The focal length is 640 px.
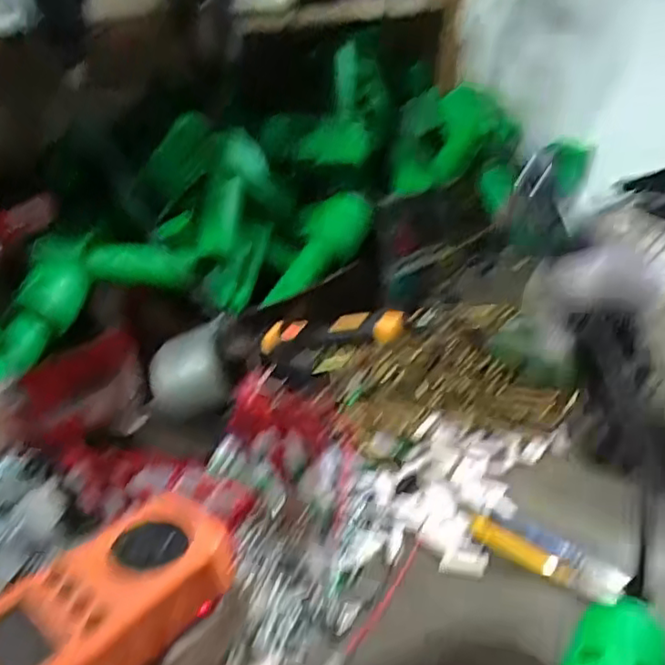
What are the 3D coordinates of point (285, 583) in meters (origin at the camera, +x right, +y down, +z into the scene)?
(-0.027, 0.143, 0.363)

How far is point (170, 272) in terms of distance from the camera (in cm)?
59.4

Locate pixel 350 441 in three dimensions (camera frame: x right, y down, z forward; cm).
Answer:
(1.3, 7.9, 46.2)

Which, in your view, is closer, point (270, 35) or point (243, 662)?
point (243, 662)

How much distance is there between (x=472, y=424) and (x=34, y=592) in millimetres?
306

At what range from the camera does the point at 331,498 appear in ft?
1.348

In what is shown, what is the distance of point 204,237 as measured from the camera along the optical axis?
59.7 centimetres

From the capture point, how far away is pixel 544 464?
447 millimetres

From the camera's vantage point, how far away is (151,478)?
407 millimetres

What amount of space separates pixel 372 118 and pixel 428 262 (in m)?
0.175

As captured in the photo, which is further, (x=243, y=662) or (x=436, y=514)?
(x=436, y=514)

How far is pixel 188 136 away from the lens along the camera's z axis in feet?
1.921

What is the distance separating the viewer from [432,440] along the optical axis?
46.9 cm

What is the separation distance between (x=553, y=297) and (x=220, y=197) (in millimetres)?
391

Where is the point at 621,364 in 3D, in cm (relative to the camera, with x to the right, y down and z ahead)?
(14.5, 1.6, 31.8)

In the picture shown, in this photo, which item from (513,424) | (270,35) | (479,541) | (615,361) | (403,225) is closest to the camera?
(615,361)

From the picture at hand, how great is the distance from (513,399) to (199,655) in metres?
0.309

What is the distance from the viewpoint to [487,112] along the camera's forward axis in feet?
2.175

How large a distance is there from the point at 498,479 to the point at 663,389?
0.149 metres

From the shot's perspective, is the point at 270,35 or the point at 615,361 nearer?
the point at 615,361

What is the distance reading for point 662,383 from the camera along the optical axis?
1.018 feet

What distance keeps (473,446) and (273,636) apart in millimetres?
201

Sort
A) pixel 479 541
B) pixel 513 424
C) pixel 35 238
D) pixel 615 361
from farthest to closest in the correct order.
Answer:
pixel 35 238, pixel 513 424, pixel 479 541, pixel 615 361
